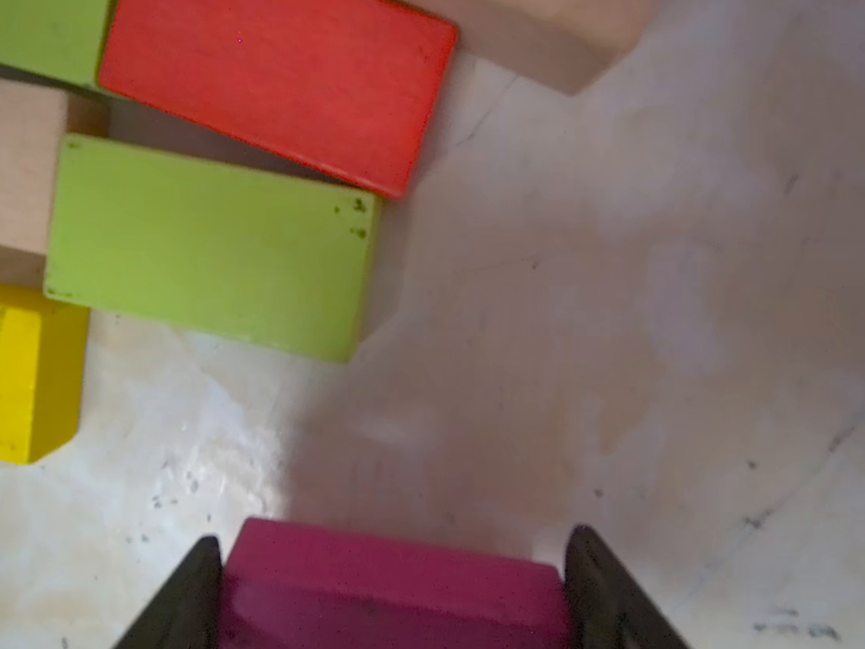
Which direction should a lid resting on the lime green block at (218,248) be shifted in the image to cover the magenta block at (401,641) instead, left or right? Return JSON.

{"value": "right"}

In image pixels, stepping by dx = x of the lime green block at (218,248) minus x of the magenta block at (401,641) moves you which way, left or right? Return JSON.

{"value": "left"}

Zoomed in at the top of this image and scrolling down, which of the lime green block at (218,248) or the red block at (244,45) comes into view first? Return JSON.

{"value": "the red block"}

